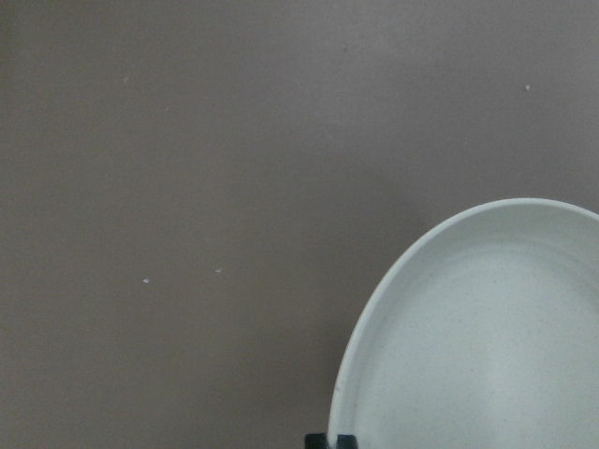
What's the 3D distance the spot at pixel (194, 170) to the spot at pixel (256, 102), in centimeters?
Approx. 5.7 cm
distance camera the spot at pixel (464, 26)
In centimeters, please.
Approx. 32.4 cm
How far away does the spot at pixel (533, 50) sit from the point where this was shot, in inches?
Approx. 13.7 in
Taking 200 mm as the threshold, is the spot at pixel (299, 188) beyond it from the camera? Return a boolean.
True
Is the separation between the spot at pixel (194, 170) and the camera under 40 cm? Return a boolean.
True
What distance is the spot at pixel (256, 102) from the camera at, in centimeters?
Approx. 26.1 cm
